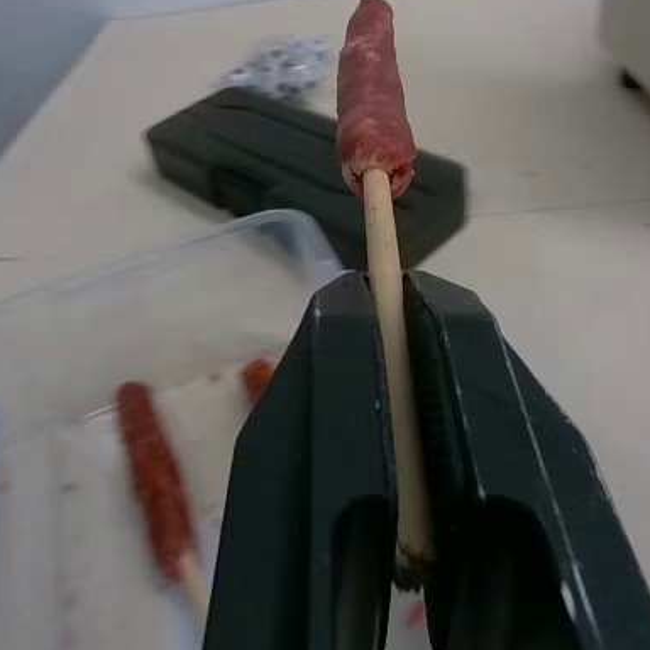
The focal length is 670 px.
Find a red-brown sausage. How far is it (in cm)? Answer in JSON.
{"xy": [373, 93], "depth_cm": 13.9}
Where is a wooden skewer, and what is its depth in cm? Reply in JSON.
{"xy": [386, 251], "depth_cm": 9.9}
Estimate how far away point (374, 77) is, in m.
0.145
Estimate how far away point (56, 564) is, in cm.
24.5
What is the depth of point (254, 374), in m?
0.286
